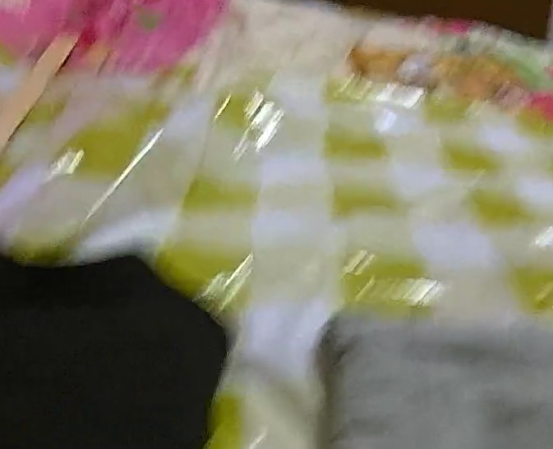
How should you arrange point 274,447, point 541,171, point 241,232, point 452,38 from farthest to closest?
point 452,38 > point 541,171 > point 241,232 > point 274,447

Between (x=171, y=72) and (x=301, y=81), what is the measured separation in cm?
13.2

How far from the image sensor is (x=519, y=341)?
0.307 metres

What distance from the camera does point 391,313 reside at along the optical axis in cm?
33.2

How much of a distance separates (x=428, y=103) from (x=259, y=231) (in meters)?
0.350

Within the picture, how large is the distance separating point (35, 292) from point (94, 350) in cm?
4.2

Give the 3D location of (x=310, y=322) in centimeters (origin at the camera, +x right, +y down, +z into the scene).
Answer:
(1.8, 5.2, 32.2)

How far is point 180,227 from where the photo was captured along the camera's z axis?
1.290 feet

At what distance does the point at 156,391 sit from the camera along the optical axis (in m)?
0.244

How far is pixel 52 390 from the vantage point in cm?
22.5

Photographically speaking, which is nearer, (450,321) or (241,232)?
(450,321)

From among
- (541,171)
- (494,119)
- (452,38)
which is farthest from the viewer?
(452,38)

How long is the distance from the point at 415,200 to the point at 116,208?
0.218 metres

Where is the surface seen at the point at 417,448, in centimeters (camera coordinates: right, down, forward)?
(6.0, 9.2, 24.0)

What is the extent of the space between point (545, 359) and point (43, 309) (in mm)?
253

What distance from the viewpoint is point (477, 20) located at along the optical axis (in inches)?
89.38

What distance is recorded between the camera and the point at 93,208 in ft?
1.267

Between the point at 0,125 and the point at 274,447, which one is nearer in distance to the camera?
the point at 274,447

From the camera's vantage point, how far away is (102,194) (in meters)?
0.393

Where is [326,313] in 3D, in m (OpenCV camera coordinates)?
(0.027, 0.048, 0.328)

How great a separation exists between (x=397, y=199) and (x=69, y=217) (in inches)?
9.27

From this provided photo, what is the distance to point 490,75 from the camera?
0.858 metres

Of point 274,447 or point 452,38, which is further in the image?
point 452,38
